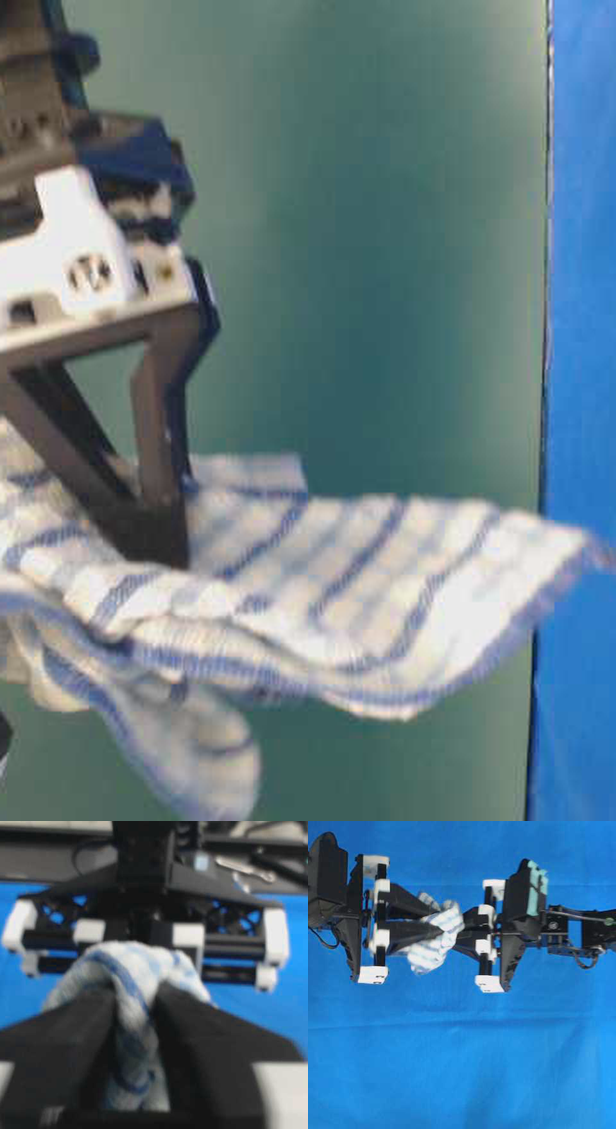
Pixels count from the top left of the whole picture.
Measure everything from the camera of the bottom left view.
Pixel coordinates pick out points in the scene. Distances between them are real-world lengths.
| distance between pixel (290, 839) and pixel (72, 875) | 468 mm |
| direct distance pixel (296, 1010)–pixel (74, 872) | 636 mm |
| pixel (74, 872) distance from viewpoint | 701 mm |
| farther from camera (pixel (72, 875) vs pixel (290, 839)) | Pixel (290, 839) |
